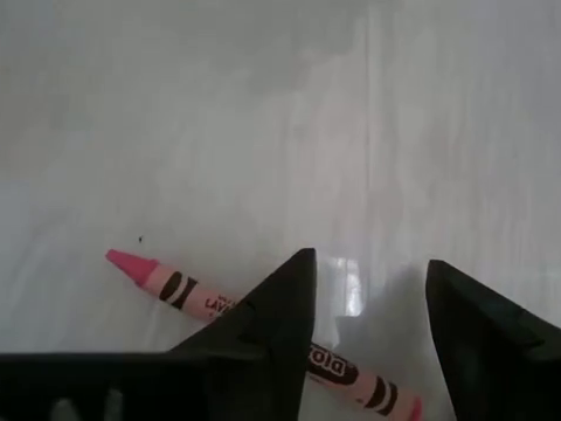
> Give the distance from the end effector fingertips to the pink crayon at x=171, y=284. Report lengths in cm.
5.4 centimetres
